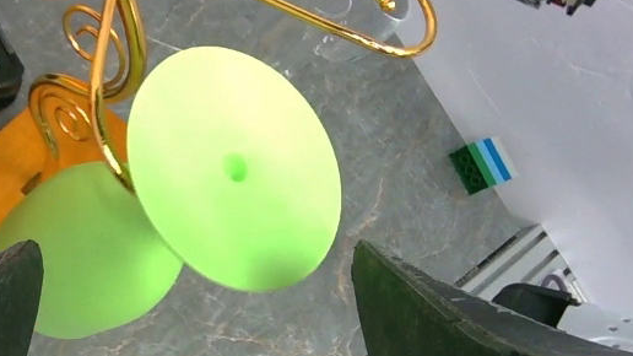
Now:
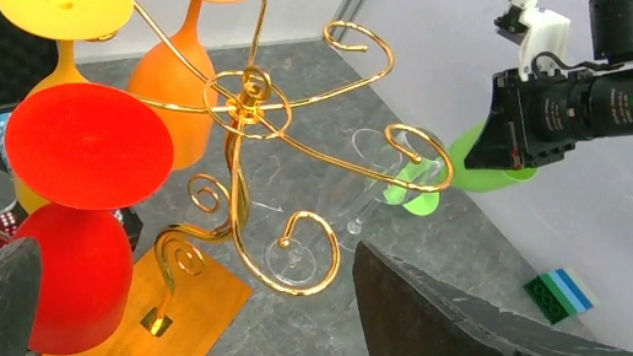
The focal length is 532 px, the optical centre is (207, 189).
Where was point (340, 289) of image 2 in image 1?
hidden
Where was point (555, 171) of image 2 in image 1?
[504, 31]
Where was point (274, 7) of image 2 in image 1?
out of view
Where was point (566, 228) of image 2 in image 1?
[501, 96]
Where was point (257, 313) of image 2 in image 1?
hidden
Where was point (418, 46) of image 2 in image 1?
out of view
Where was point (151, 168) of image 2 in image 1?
out of view
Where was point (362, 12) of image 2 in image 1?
out of view
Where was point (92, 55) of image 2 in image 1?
out of view
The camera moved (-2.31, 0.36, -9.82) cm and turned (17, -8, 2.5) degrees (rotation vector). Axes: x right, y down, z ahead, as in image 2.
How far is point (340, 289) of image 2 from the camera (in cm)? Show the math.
Match in image 1: hidden, so can't triangulate
Estimated depth ≈ 66.1 cm
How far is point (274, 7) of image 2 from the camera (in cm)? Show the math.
Match in image 1: out of view, so can't triangulate
Estimated depth ≈ 93.9 cm
